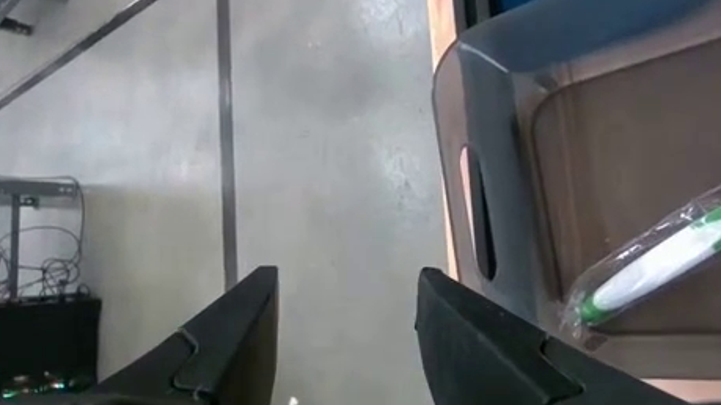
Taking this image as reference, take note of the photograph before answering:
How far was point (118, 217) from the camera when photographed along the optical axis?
7.620ft

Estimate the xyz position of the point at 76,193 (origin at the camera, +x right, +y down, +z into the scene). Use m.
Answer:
(-1.553, -0.047, 2.636)

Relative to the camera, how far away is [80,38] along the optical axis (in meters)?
2.72

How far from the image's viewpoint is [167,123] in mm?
2108

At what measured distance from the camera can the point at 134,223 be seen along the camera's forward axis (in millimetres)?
2234

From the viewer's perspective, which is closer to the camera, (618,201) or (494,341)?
(494,341)

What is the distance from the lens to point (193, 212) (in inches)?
76.49

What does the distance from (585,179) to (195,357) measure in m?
0.23

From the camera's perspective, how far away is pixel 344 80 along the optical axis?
4.890 feet

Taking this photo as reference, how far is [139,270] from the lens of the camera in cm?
217.8

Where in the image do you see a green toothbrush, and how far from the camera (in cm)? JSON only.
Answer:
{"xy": [695, 233], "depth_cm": 21.6}

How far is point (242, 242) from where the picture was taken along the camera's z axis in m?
1.75

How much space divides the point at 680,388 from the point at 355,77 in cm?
132.2

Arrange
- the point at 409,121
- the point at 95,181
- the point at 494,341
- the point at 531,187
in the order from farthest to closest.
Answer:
the point at 95,181 > the point at 409,121 > the point at 531,187 > the point at 494,341

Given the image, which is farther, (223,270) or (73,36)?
(73,36)

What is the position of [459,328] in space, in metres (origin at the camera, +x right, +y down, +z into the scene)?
(0.016, 0.020, 0.083)

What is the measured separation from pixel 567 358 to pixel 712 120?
0.20 m

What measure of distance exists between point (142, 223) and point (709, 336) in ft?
7.41
